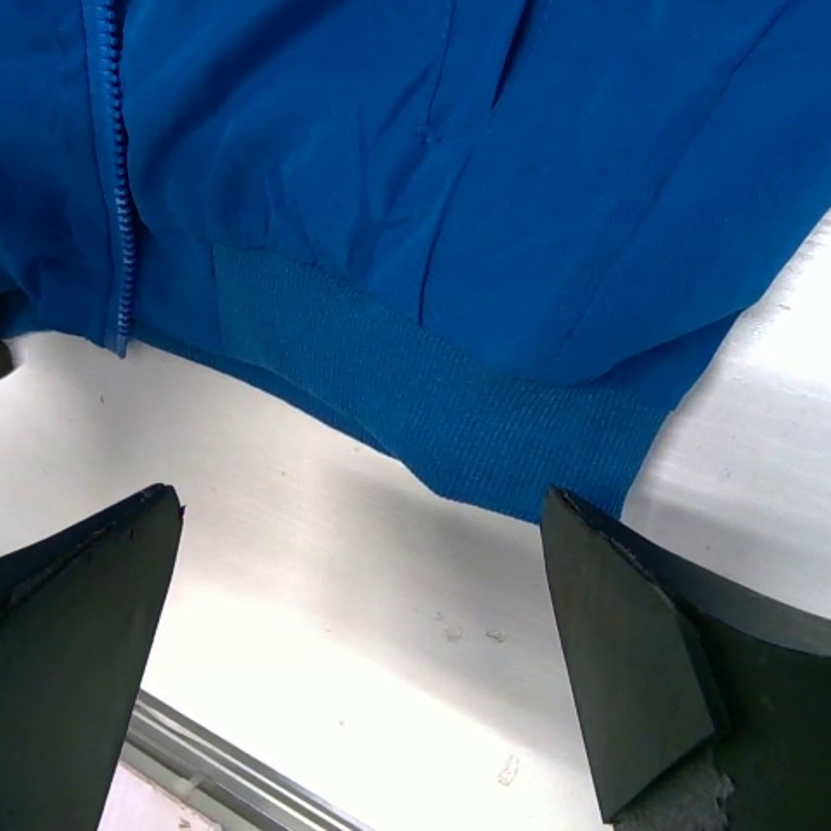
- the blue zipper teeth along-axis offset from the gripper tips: 135 mm
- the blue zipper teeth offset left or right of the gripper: 82 mm to the left
